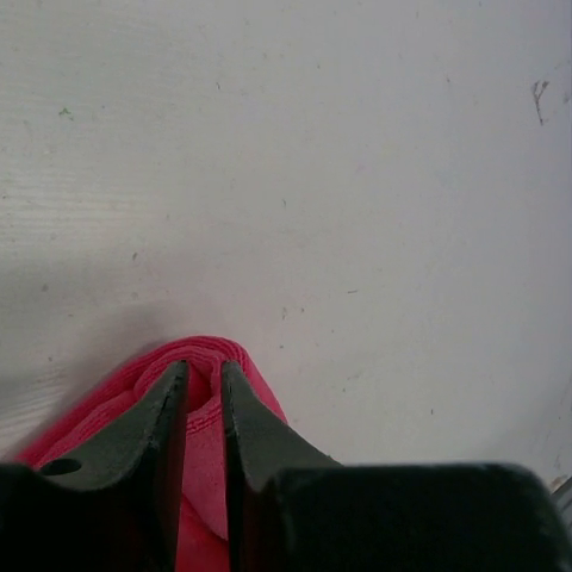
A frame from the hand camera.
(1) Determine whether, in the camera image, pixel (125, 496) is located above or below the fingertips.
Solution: below
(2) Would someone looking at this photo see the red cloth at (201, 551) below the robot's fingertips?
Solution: yes
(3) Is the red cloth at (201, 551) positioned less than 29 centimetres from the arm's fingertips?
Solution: yes
